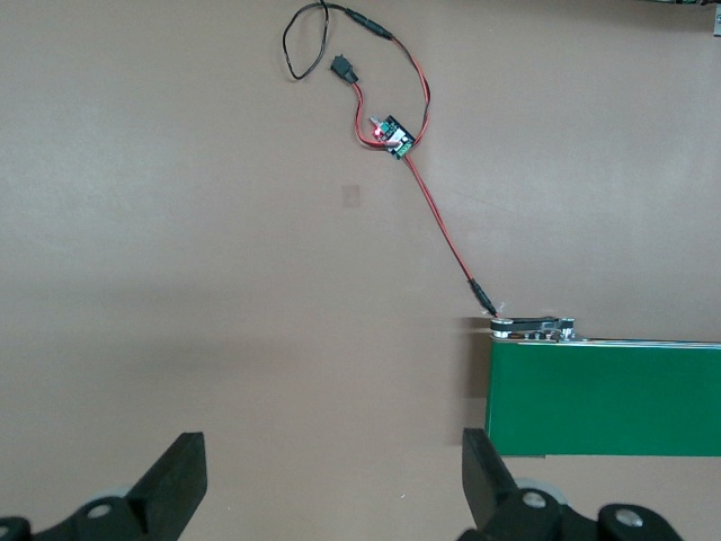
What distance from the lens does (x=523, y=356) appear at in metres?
0.554

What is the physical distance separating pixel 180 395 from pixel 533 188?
56.4 cm

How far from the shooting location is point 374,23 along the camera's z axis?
0.561 metres

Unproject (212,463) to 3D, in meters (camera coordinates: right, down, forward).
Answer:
(-0.215, 0.267, 0.614)

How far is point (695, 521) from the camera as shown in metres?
0.670

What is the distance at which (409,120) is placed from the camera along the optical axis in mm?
578

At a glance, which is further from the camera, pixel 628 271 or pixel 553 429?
pixel 628 271

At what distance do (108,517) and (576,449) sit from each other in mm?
599

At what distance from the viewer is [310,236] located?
58.9 cm

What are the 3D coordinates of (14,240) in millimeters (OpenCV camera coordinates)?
(-457, -45, 565)

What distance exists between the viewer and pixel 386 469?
24.86 inches

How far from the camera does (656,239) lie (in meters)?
0.617

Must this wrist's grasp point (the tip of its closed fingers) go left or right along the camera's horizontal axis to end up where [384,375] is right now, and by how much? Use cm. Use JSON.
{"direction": "right", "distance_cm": 3.9}

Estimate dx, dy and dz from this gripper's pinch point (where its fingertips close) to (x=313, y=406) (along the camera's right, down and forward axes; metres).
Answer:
(-0.061, 0.122, 0.451)

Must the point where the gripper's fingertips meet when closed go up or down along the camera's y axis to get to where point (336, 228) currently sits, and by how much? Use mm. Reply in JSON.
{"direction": "up", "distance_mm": 126}

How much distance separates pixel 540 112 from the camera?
58.7cm

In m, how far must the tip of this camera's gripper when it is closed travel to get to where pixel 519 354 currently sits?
0.443

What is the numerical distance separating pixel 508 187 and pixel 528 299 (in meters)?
0.159

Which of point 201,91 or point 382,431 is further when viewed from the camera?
point 382,431

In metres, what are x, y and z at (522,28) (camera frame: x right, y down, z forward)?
(0.210, -0.327, 0.574)

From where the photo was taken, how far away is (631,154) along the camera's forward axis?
0.601m

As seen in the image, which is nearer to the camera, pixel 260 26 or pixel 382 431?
pixel 260 26

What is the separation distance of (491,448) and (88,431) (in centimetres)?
64.9

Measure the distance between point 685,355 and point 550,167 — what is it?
0.302 metres

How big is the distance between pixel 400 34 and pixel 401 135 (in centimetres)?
13.2
